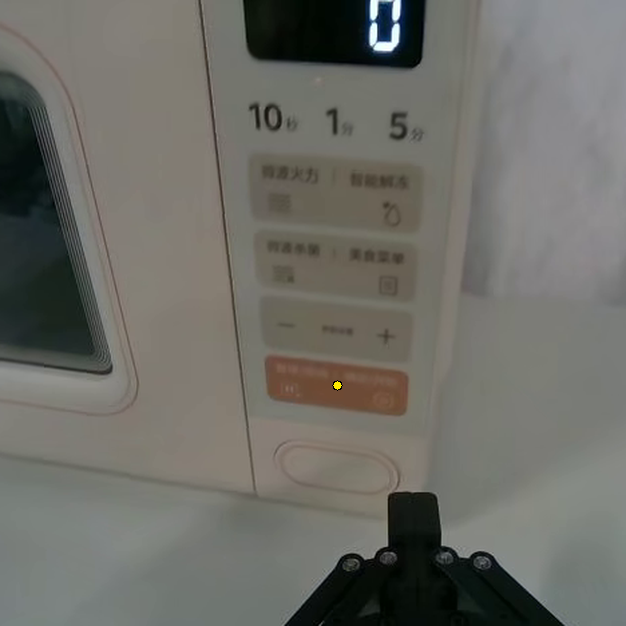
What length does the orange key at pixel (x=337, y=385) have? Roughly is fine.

60 millimetres

